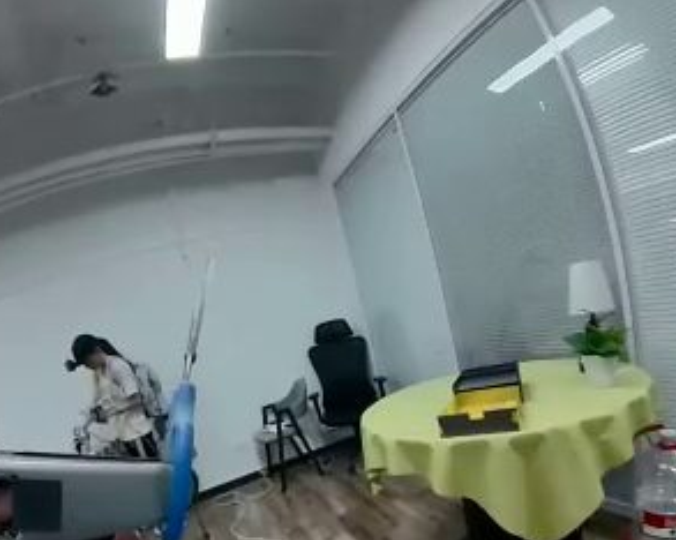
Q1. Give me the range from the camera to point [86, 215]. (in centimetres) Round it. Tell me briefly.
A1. In camera coordinates, point [86, 215] has a depth of 278 cm.

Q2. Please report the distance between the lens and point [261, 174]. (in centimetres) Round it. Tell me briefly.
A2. The camera sees point [261, 174] at a depth of 336 cm.

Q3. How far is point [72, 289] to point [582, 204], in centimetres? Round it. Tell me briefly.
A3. The distance separating point [72, 289] and point [582, 204] is roughly 338 cm.

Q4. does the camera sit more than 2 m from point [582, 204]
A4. No

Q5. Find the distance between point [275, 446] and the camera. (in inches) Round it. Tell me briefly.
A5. In camera coordinates, point [275, 446] has a depth of 106 in.

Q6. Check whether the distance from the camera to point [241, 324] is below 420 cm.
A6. Yes

